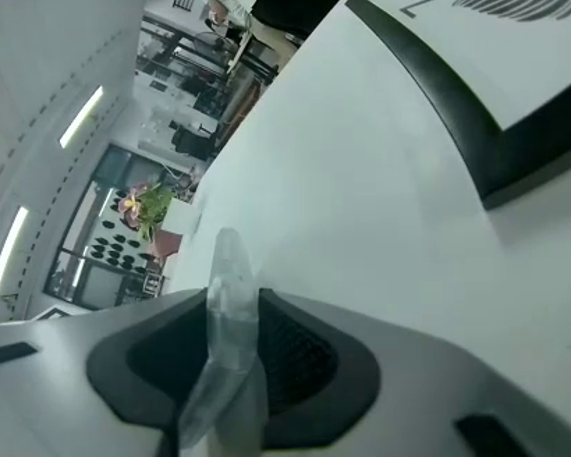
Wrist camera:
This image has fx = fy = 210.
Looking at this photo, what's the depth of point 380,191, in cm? 9.8
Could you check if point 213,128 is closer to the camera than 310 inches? yes
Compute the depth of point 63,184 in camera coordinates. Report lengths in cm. 256.3
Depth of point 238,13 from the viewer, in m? 1.136
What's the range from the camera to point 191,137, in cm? 347.2
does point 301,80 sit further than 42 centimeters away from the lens no
